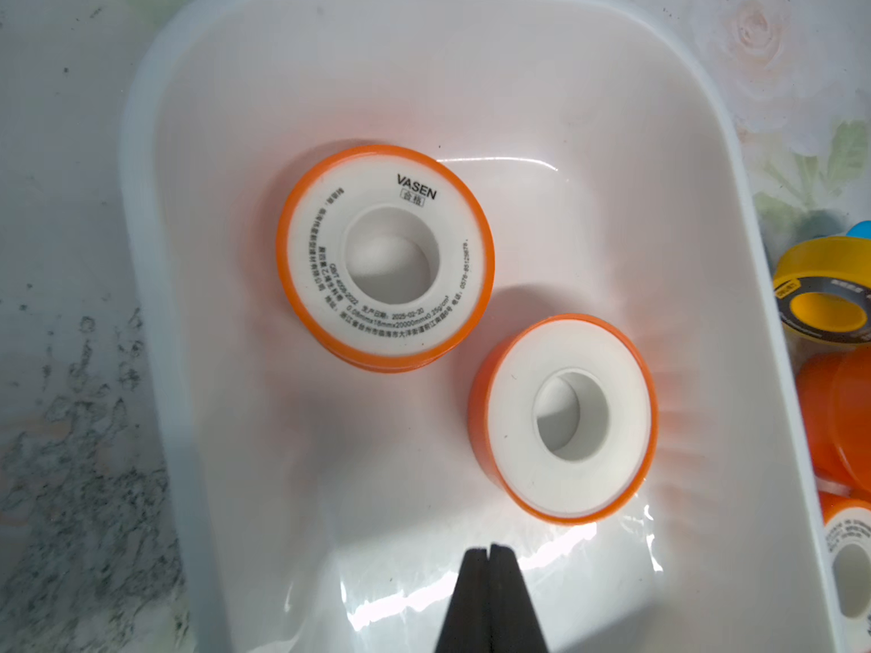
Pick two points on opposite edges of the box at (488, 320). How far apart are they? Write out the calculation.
True size: about 16.5 cm
Edge pixels: (151, 368), (769, 281)
Apparent size = sqrt((769 - 151)^2 + (368 - 281)^2) = 624 px
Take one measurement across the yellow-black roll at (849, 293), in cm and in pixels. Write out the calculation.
True size: about 5.5 cm
Edge pixels: (847, 344), (853, 237)
Apparent size = sqrt((853 - 847)^2 + (344 - 237)^2) = 107 px
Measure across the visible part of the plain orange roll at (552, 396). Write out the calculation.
True size: about 7.1 cm
Edge pixels: (515, 335), (620, 509)
Apparent size = sqrt((620 - 515)^2 + (509 - 335)^2) = 203 px
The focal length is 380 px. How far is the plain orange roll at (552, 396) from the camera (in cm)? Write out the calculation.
Distance = focal length * true size / apparent size = 380 * 7.1 / 203 = 13.3 cm
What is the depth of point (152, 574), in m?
0.123
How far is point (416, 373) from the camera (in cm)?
14.9
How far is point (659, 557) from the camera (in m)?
0.174
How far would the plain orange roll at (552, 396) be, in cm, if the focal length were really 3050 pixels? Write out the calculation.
Distance = focal length * true size / apparent size = 3050 * 7.1 / 203 = 106.7 cm
